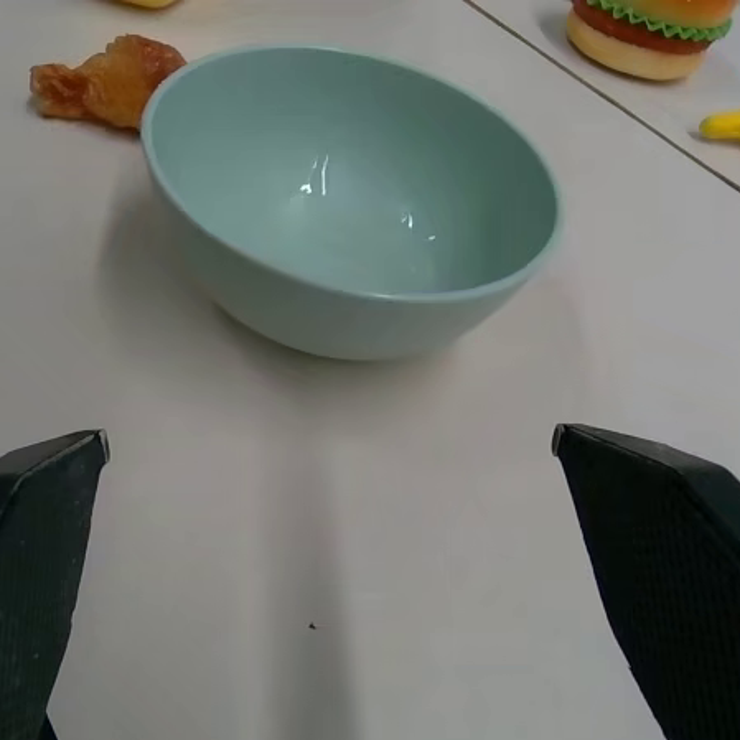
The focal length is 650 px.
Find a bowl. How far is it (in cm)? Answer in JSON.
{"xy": [358, 206], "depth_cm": 26.1}
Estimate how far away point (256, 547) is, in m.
0.182
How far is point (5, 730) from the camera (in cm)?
6.6
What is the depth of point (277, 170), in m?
0.265
